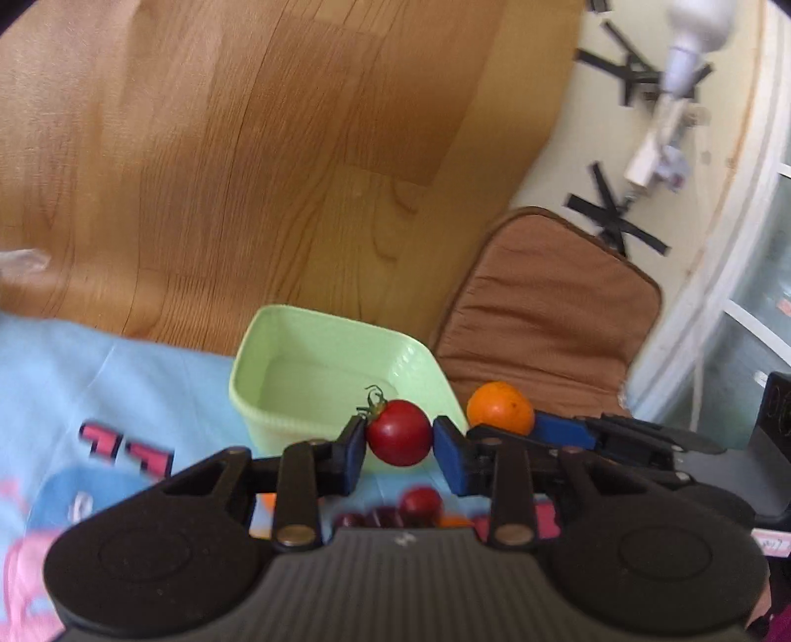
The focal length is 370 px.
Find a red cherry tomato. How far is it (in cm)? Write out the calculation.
Pixel: (398, 431)
Edge pixels: (380, 459), (423, 411)
Span in pixels = √((423 - 380)² + (459 - 411)²) = 64 px
Actual span ≈ 2.6 cm
Depth = focal length · actual span / span in pixels = 370 · 2.6 / 64 = 15.0 cm
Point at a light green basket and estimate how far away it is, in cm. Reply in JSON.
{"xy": [277, 345], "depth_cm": 32.5}
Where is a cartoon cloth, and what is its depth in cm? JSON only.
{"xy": [124, 395], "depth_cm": 21.8}
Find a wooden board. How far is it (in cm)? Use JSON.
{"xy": [247, 173], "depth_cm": 27.0}
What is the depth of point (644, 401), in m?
0.544
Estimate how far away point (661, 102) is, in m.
0.233
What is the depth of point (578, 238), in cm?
37.5
